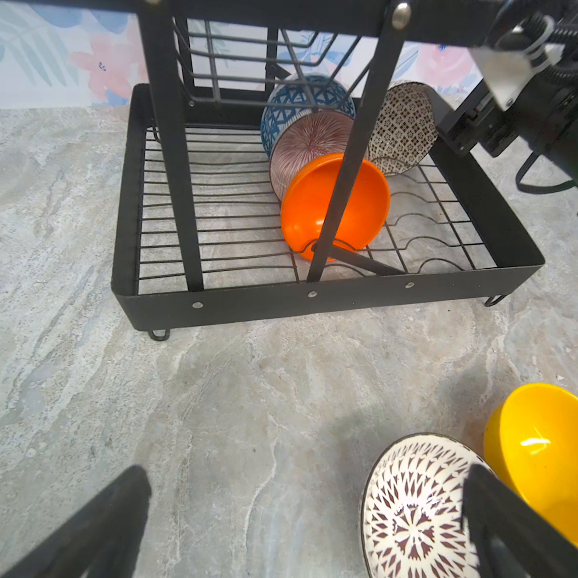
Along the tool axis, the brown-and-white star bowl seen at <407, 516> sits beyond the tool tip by 9.1cm.
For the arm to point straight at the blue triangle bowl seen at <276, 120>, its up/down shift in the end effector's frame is 9.0cm up.
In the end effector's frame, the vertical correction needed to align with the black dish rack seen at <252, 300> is 3.6cm down.
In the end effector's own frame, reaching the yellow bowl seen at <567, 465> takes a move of 23.1cm right, 16.2cm down and 12.6cm forward.
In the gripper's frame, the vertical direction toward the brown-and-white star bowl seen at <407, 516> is down.
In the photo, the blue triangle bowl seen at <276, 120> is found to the left of the gripper.
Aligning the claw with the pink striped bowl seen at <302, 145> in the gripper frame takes 0.1cm right and 6.8cm up.
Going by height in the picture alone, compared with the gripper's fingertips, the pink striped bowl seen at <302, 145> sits higher.
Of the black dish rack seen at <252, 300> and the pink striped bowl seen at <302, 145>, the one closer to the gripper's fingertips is the black dish rack.
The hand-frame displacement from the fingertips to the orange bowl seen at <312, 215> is 1.0cm right, 0.6cm up and 27.8cm forward.
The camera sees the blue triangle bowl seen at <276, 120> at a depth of 35.8cm.
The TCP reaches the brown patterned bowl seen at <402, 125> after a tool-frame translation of 13.2cm right, 8.4cm up and 41.2cm forward.
